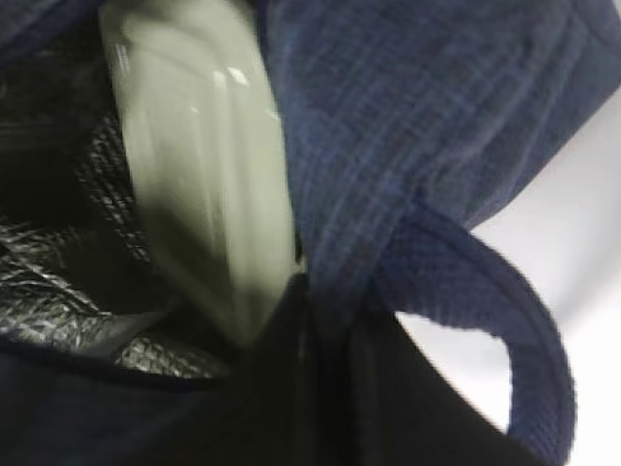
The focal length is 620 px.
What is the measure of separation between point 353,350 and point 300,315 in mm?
12

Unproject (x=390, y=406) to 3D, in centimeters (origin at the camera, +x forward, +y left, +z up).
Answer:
(7.7, -1.0, -2.1)

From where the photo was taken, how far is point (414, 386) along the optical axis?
81 mm

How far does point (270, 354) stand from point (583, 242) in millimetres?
212

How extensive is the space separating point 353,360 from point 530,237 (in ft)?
0.652

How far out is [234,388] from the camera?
0.082m

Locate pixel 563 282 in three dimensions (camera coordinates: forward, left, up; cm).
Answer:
(26.6, -10.8, -2.1)

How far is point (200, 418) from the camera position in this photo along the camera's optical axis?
75mm

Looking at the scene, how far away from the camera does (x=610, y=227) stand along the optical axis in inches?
10.15

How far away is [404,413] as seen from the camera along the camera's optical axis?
0.075 m

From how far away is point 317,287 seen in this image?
0.108 meters

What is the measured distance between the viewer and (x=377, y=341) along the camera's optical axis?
0.302 feet

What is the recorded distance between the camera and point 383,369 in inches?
3.36

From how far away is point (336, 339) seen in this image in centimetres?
10.7

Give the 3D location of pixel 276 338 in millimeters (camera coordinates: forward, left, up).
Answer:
(94, 5, -15)
